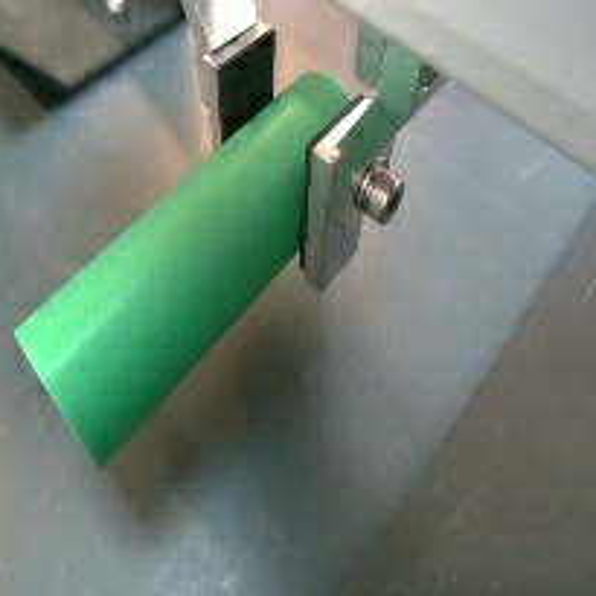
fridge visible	0
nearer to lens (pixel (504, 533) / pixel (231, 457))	pixel (504, 533)
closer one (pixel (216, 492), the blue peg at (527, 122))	Blue peg not visible
